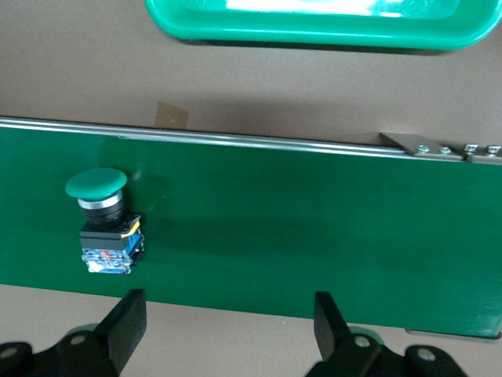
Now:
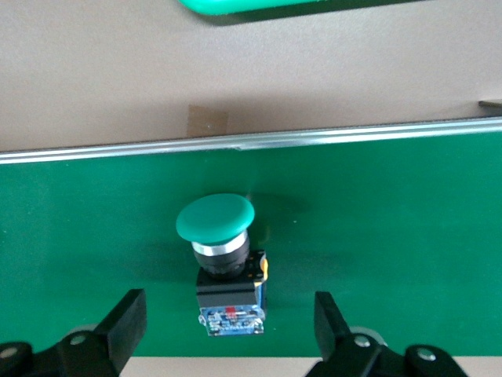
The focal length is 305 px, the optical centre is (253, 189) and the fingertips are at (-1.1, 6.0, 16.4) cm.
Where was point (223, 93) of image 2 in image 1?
[186, 96]
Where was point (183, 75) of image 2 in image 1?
[157, 78]
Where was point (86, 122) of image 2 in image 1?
[74, 102]
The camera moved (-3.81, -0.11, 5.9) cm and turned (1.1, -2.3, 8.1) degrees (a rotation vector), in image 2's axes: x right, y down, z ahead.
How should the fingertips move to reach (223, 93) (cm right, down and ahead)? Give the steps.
Match in image 1: (186, 96)
Lens distortion: small
Without the rotation = (186, 96) rotated by (-1.1, 2.3, -8.1) degrees = (187, 112)
Parallax in x = 187 - 223 = -36 px
Pixels from centre = 187 - 253 = -66 px
Depth = (focal length * move right - pixels from centre * move ahead) / parallax = (305 * (-3.81) - (-66) * 5.9) / (-36) = (-1162.05 - (-389.4)) / (-36) = -772.65 / (-36) = 21.5 cm
Right of the camera = (x - centre x) * depth / focal length = (223 - 253) * 21.5 / 305 = -2.1 cm
Down from the camera = (y - centre y) * depth / focal length = (93 - 189) * 21.5 / 305 = -6.8 cm
From the fingertips = (right, down, depth) - fingertips = (-2.1, -6.8, 21.5) - (-1.1, 6.0, 16.4) = (-1.0, -12.8, 5.1) cm
Between the fingers? no
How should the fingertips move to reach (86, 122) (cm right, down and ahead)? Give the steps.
Match in image 1: (74, 102)
Lens distortion: small
Without the rotation = (74, 102) rotated by (-1.1, 2.3, -8.1) degrees = (81, 135)
Parallax in y = 135 - 122 = 13 px
Pixels from centre = 135 - 189 = -54 px
Depth = (focal length * move down - pixels from centre * move ahead) / parallax = (305 * (-0.11) - (-54) * 5.9) / 13 = (-33.55 - (-318.6)) / 13 = 285.05 / 13 = 21.9 cm
Right of the camera = (x - centre x) * depth / focal length = (86 - 253) * 21.9 / 305 = -12.0 cm
Down from the camera = (y - centre y) * depth / focal length = (122 - 189) * 21.9 / 305 = -4.8 cm
From the fingertips = (right, down, depth) - fingertips = (-12.0, -4.8, 21.9) - (-1.1, 6.0, 16.4) = (-10.9, -10.8, 5.5) cm
Between the fingers? no
